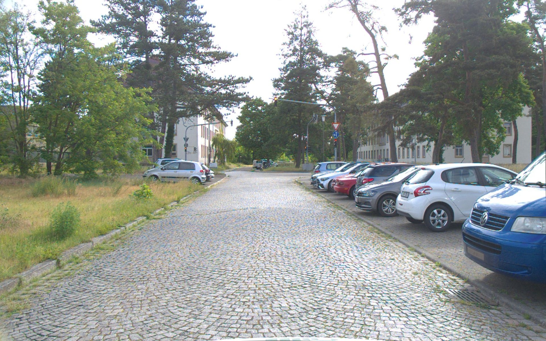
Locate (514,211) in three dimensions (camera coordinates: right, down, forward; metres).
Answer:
(2.80, 0.49, 5.44)

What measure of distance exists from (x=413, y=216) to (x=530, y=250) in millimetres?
5600

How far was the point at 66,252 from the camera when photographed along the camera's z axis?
7.62m

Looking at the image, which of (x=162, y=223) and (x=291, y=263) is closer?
(x=291, y=263)

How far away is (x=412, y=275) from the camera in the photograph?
634 cm

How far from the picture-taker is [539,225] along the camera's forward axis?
5273mm

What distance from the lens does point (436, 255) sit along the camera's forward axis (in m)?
7.83

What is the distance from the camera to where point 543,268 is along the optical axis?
504 cm

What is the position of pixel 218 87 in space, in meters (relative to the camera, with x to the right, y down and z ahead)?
(-6.22, -8.11, 48.69)

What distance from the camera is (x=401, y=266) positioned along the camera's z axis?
272 inches

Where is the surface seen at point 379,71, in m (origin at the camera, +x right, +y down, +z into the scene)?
(9.88, -8.93, 44.56)

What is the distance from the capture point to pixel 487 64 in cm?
2759

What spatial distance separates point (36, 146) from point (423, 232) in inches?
900

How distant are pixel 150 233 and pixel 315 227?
3.75m

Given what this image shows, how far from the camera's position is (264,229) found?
33.6 feet

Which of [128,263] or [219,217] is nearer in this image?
[128,263]

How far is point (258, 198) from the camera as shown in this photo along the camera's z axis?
736 inches

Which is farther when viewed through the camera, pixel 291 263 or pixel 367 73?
pixel 367 73

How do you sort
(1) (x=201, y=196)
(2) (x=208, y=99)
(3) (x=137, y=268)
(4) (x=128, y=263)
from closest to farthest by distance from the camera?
(3) (x=137, y=268) → (4) (x=128, y=263) → (1) (x=201, y=196) → (2) (x=208, y=99)

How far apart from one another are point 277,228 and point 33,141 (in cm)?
2224

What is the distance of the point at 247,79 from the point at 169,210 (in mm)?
34354

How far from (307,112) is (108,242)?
5900 centimetres

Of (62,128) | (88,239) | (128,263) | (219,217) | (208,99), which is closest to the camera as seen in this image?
(128,263)
